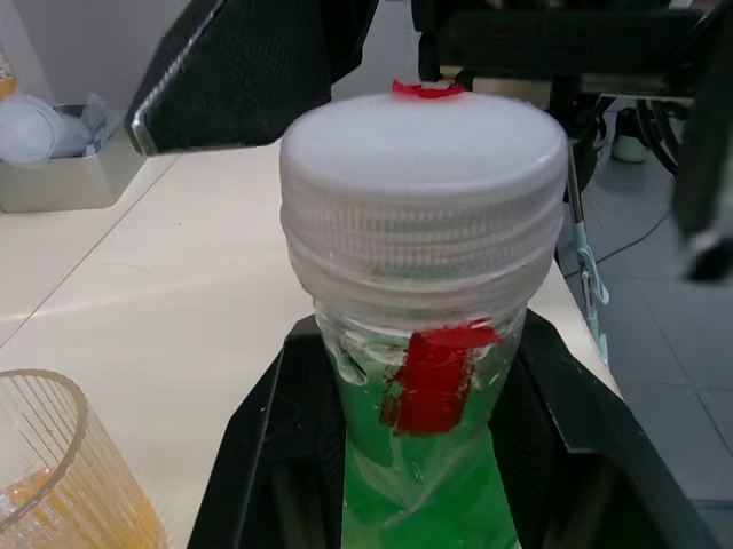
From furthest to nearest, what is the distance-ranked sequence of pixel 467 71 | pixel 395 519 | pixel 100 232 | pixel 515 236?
pixel 100 232, pixel 467 71, pixel 395 519, pixel 515 236

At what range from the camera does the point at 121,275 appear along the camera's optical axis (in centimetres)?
36.0

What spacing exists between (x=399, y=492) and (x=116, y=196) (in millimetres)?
470

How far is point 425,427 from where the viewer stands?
0.211 feet

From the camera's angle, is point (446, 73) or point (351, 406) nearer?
point (351, 406)

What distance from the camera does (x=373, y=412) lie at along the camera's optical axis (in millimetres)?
65

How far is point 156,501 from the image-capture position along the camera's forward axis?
0.213 meters

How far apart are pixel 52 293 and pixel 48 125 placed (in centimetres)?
16.4

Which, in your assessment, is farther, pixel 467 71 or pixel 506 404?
pixel 467 71

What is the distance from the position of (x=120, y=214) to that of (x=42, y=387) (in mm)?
323

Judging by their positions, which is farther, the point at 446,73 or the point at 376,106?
the point at 446,73

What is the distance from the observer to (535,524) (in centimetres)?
6.2

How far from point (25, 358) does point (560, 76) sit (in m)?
0.341

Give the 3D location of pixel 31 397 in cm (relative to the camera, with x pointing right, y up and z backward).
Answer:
(-11.6, -4.4, -15.6)

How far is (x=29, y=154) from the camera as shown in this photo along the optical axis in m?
0.392

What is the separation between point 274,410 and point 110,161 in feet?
1.567

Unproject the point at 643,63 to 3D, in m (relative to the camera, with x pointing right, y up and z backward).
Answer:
(0.057, 0.043, -0.090)

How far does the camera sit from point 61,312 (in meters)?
0.326

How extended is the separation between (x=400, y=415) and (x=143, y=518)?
16.8cm

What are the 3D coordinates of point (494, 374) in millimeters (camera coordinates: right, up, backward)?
(18, -14, -62)

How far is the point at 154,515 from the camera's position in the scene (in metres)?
0.196

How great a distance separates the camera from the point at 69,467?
13.0 cm

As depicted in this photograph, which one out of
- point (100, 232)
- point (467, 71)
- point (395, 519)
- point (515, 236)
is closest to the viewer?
point (515, 236)
